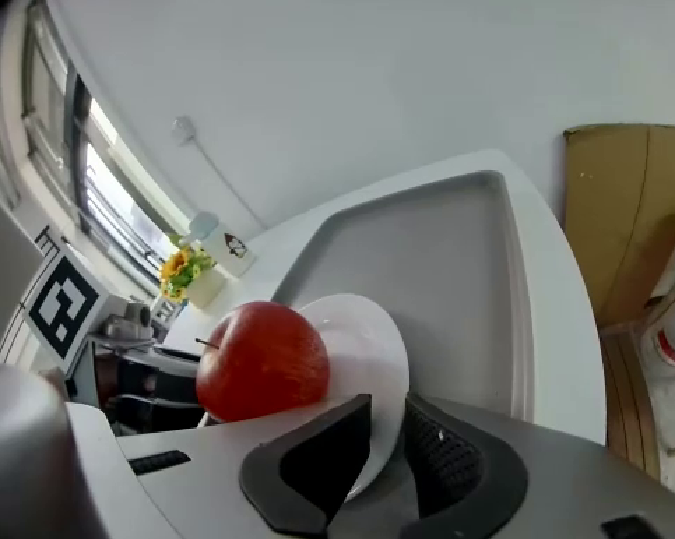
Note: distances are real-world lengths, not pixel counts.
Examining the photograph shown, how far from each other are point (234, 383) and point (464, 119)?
646 millimetres

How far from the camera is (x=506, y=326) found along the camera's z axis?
0.312 ft

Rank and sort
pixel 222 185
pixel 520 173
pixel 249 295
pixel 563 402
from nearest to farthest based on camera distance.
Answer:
pixel 563 402
pixel 520 173
pixel 249 295
pixel 222 185

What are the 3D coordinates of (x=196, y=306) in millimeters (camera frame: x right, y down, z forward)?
(-429, 101, 597)

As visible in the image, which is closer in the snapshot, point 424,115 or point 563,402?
point 563,402

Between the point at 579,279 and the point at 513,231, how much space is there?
2.43 inches

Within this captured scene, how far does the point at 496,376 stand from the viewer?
0.081 m

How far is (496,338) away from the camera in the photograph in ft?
0.310

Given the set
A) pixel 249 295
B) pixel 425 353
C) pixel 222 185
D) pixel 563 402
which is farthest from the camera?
pixel 222 185

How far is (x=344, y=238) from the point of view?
29.5cm

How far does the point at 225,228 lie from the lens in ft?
1.737

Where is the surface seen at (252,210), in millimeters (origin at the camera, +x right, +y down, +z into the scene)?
(-355, -246, 870)

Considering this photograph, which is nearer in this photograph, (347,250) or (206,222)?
(347,250)

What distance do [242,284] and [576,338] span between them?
1.890 feet

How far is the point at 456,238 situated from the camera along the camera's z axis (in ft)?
0.566

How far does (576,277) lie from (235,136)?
88.2 centimetres

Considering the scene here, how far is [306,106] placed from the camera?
0.527 m

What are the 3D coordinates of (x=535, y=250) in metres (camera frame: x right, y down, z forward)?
(0.156, -0.020, 0.123)

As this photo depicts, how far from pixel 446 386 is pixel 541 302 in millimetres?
85

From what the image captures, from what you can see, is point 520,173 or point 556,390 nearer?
point 556,390

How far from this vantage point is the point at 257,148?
2.179 ft

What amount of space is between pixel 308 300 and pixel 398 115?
522mm

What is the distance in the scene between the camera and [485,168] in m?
0.263
